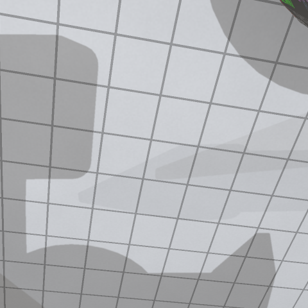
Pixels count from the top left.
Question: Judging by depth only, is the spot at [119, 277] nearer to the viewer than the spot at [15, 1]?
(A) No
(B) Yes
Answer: A

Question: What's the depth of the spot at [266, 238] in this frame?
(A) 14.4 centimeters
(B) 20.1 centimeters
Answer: A

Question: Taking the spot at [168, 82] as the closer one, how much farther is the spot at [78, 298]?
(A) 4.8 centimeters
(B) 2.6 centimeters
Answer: A

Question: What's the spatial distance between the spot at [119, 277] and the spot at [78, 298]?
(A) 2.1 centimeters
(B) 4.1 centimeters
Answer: A

